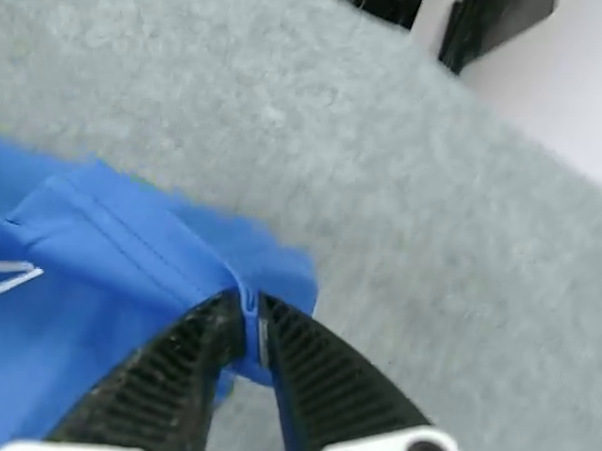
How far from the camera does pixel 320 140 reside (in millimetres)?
335

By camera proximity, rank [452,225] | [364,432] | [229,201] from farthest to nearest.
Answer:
[452,225]
[229,201]
[364,432]

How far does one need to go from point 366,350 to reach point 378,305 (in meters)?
0.031

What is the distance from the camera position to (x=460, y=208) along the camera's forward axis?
0.368m

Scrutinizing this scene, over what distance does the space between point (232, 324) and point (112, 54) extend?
24.0cm

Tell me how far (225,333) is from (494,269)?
0.304m

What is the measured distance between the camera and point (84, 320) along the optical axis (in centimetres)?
25.9

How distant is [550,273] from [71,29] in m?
0.379

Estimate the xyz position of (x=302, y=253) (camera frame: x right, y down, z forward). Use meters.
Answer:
(0.001, 0.019, 0.324)

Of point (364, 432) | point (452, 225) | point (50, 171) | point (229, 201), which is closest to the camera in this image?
point (364, 432)

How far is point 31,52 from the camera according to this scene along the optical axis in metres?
0.280

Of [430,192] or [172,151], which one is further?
[430,192]

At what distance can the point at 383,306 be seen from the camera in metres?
0.341

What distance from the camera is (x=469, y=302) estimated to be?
1.192 feet

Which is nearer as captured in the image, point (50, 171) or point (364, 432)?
point (364, 432)

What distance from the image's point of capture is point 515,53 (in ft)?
2.671

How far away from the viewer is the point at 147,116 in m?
0.298

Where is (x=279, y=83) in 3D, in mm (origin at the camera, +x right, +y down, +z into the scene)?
(-15, -96, 329)

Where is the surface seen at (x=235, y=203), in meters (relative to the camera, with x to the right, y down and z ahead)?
(-0.042, -0.014, 0.312)

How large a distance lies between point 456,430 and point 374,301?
10.9cm

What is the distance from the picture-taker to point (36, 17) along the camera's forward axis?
0.282m

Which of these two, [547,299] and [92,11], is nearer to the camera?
[92,11]

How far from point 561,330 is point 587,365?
0.036 meters
